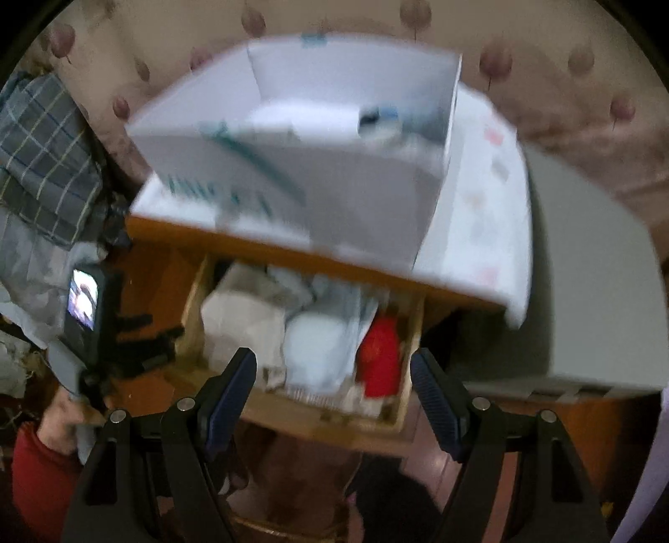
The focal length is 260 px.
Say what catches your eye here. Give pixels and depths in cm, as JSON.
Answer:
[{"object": "shoe box", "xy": [293, 138], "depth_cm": 12.1}]

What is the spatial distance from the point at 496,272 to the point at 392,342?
0.639 ft

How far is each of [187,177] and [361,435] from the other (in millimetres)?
322

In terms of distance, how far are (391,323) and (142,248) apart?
1.024m

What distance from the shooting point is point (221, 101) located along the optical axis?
0.843ft

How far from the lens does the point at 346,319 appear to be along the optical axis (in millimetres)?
354

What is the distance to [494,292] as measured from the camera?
0.641 ft

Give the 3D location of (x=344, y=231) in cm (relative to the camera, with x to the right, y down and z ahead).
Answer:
(0.9, -4.0, 19.2)

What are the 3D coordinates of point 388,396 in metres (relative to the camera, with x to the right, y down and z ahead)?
(0.079, 0.159, 0.336)

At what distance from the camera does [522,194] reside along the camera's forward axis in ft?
0.810

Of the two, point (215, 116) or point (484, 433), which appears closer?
point (484, 433)

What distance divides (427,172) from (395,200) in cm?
3.1

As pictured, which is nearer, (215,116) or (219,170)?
(219,170)

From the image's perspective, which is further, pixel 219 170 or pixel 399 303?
pixel 399 303

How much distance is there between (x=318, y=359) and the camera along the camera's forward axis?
0.346m

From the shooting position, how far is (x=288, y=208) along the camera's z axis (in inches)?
7.65

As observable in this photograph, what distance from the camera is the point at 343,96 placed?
280 millimetres

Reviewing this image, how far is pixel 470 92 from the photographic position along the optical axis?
1.042ft
